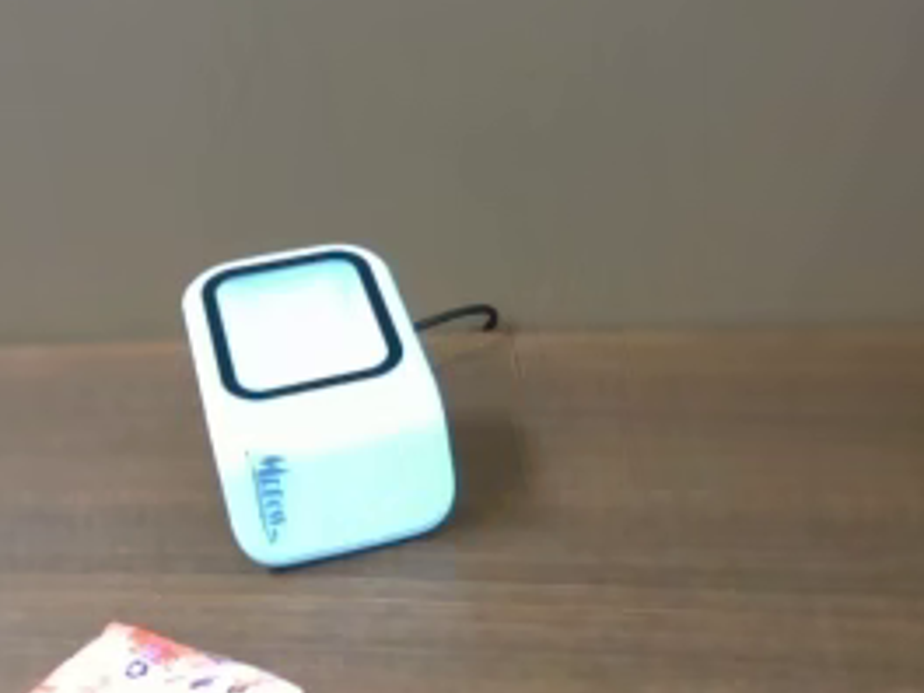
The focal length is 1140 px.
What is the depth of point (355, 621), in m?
0.41
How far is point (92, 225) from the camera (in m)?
0.64
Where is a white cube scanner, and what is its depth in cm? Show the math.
Position in the image: (320, 397)
Edges: (207, 425), (433, 377)
Apparent span = √((433 − 207)² + (425 − 377)²) = 231 px
True span ≈ 8.7 cm
Depth = focal length × true span / apparent span = 1140 × 8.7 / 231 = 42.9 cm
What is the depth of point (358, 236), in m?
0.62
